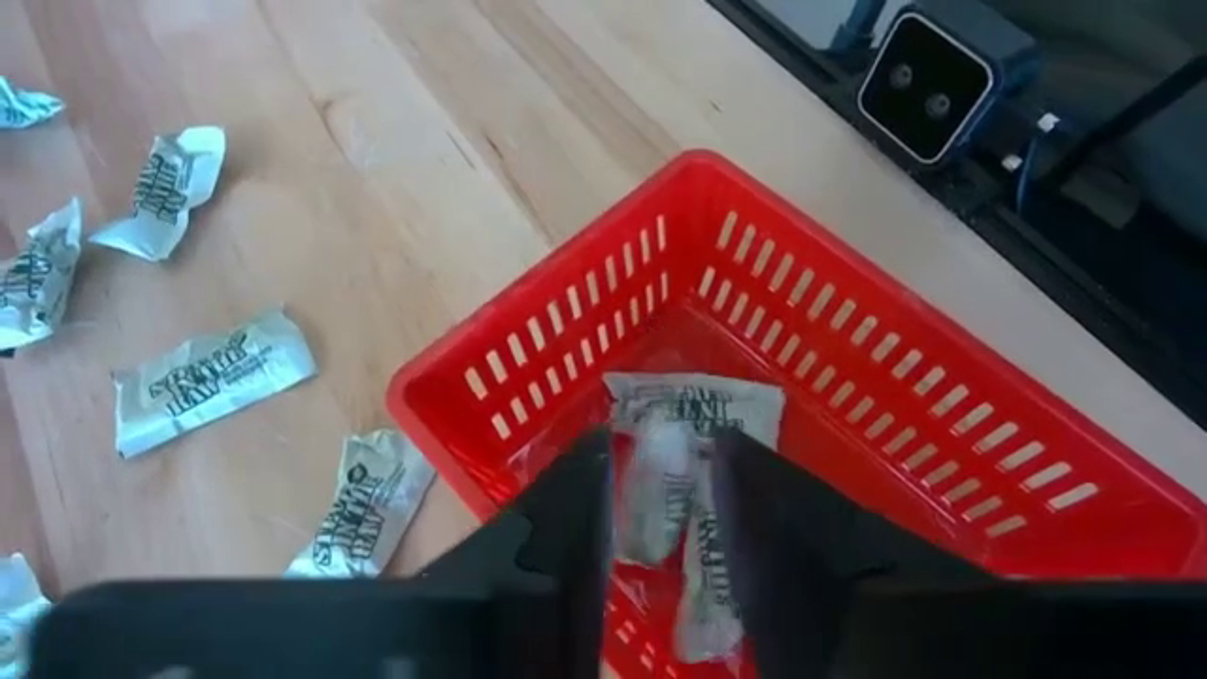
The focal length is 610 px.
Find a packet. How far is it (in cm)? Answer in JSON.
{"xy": [387, 474], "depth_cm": 18.2}
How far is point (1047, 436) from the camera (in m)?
0.144
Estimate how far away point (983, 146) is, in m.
0.221
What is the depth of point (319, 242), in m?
0.227
